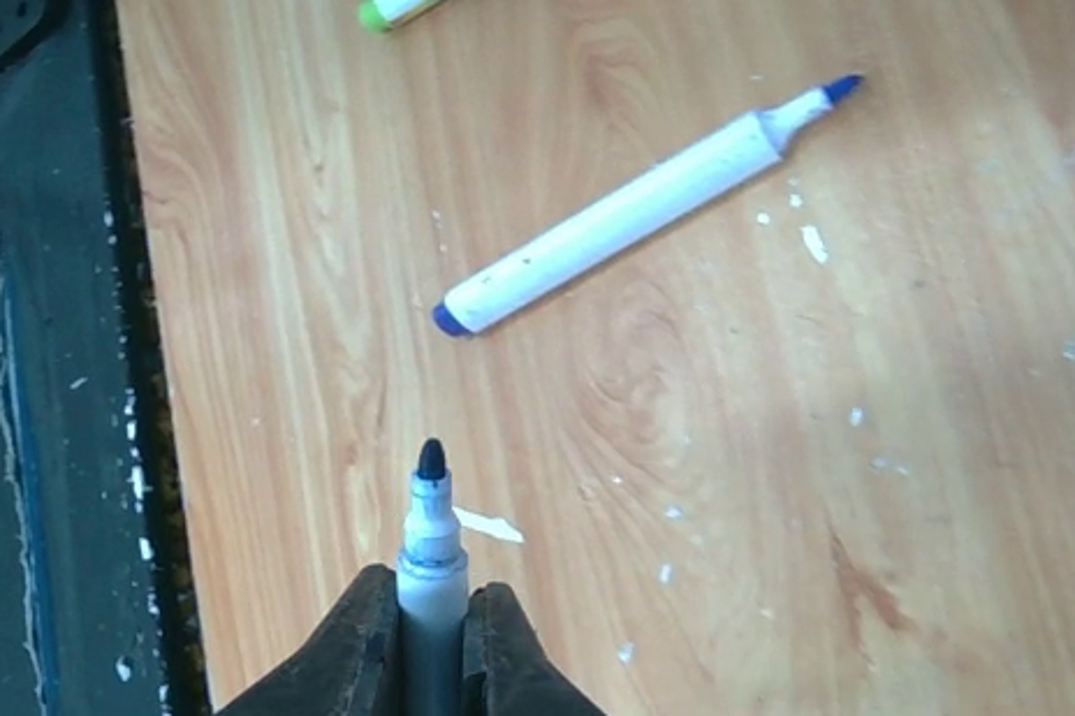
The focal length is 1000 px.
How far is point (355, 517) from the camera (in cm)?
28.3
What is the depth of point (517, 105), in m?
0.258
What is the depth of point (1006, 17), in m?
0.192
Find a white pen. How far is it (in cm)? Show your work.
Position in the image: (744, 147)
Endpoints: (439, 325), (861, 79)
Apparent span = sqrt((861 - 439)^2 + (325 - 79)^2) = 488 px
Physical span: about 11.1 cm
Distance from the camera = focal length * physical span / apparent span = 1000 * 11.1 / 488 = 22.7 cm
